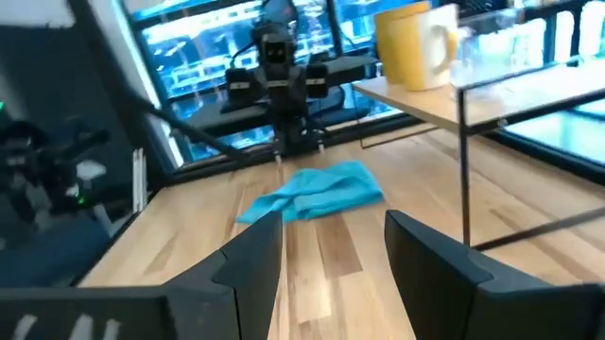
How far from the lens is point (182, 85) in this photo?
3.62 m

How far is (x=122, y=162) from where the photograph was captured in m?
0.90

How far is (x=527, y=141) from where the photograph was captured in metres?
0.49

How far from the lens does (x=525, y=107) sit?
0.29 meters

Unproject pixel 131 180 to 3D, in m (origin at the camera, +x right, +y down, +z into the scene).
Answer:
(-0.484, 0.029, 0.833)

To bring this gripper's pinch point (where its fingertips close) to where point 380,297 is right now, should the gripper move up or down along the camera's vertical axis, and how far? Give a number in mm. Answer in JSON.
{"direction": "down", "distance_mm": 110}

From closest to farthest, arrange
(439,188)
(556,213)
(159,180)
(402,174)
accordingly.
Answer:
(556,213), (439,188), (402,174), (159,180)

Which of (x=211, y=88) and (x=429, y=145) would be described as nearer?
(x=429, y=145)

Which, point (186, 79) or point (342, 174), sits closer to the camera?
point (342, 174)

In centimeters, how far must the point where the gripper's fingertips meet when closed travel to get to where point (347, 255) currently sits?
28.1

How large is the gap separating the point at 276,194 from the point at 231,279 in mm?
472

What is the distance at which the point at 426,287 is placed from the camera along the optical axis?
7.6 cm

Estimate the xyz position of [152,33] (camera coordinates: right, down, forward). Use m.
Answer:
(-1.745, -1.529, 3.398)

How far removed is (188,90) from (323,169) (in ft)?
11.53

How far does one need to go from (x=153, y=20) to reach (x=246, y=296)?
4.07 m

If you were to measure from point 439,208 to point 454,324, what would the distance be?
38.4cm

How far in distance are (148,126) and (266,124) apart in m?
0.47

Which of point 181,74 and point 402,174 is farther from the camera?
point 181,74

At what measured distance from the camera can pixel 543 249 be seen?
0.31 m

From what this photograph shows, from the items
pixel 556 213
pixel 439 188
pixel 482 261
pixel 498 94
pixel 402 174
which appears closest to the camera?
pixel 482 261

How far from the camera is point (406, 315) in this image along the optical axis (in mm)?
281

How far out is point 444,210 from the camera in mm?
411

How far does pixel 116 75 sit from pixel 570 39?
11.625 feet

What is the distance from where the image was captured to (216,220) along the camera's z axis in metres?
0.54

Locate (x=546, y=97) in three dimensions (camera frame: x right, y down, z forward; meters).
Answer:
(0.231, -0.070, 0.294)

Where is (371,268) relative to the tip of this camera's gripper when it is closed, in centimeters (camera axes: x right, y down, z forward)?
(6.0, 9.3, 23.6)

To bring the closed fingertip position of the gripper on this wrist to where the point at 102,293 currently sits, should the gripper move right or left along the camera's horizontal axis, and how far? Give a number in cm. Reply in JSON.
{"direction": "left", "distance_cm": 3.4}
